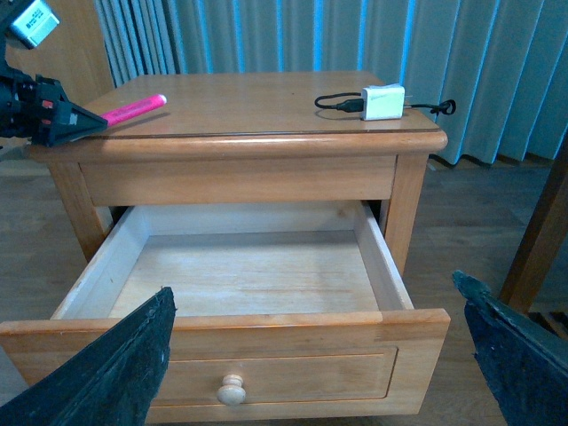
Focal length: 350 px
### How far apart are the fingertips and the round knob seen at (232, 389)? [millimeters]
236

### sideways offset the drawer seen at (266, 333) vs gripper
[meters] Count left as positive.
0.023

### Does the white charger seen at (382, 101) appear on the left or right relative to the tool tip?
right

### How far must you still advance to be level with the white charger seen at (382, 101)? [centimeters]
35.9

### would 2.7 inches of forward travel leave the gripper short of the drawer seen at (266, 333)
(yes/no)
Yes

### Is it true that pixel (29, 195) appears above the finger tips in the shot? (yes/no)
Yes

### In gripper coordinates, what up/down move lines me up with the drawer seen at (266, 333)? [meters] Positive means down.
0.152

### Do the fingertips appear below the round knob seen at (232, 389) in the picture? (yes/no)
No

